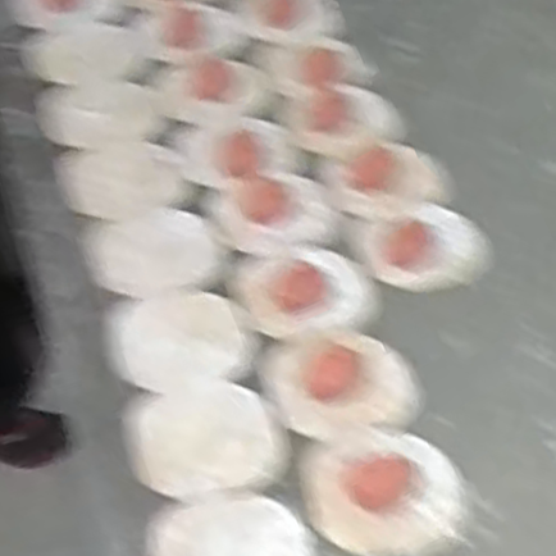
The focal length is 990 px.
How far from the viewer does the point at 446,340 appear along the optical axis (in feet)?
2.150

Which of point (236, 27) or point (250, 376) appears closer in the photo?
point (250, 376)

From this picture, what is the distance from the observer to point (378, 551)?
1.810ft

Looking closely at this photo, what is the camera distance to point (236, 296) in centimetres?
68.8

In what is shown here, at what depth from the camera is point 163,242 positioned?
71.5 centimetres

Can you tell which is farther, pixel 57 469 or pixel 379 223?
pixel 57 469

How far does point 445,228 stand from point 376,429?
0.179 meters

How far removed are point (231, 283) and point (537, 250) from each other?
22.0 centimetres

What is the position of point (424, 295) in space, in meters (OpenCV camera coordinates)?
(0.101, 0.012, 0.675)

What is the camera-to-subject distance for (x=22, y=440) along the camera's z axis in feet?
5.148

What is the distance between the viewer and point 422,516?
56.3cm

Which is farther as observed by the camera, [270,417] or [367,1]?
[367,1]

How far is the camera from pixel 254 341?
2.152 ft

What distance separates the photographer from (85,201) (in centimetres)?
74.2

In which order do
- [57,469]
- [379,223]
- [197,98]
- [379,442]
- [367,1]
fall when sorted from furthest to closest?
[57,469] > [367,1] > [197,98] > [379,223] > [379,442]

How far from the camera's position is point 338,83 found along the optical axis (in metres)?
0.820

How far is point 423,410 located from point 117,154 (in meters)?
0.328

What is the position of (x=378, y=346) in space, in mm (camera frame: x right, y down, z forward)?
(67, 46, 652)

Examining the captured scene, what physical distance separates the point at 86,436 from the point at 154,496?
101.2 cm

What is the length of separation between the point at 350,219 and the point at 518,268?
0.128 meters

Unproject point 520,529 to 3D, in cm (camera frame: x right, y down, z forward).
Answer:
(14.0, 14.5, 56.2)

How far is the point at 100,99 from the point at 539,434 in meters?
0.446

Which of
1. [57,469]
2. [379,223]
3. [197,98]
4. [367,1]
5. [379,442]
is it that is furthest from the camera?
[57,469]
